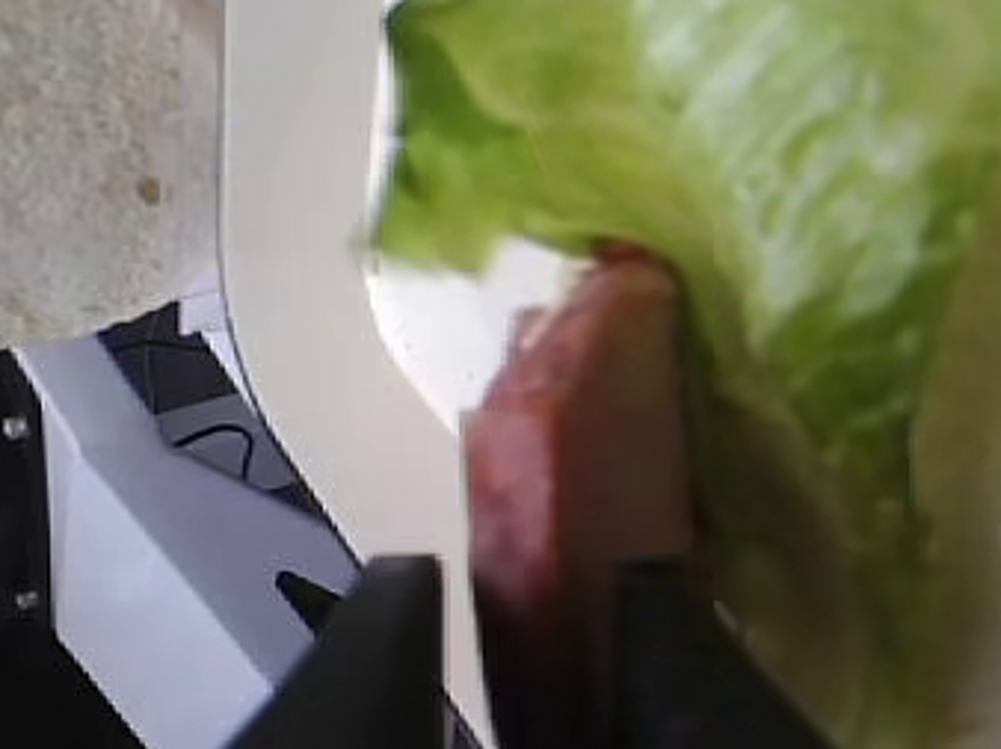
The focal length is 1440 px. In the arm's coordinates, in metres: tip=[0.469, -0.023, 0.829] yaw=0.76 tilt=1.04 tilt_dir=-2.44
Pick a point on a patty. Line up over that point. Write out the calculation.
Patty: pixel (570, 466)
Going straight down, the gripper lands at: (530, 672)
Gap right in the image ≈ 0.004 m
Gap up in the image ≈ 0.020 m
Image right, in the arm's axes = (cos(yaw), sin(yaw)) = (cos(0.76), sin(0.76)) = (0.725, 0.689)
Image up, in the arm's axes = (-sin(yaw), cos(yaw)) = (-0.689, 0.725)
Move = gap right · image right + gap up · image up = 0.004 · (0.725, 0.689) + 0.020 · (-0.689, 0.725) = (-0.011, 0.017) m
New position = tip + move = (0.469, -0.023) + (-0.011, 0.017) = (0.458, -0.006) m
Distance to move = √((-0.011)² + 0.017²) = 0.02025 m
Lined up to begin with (within 0.02 m)? 0.02025 ≥ 0.02, so no
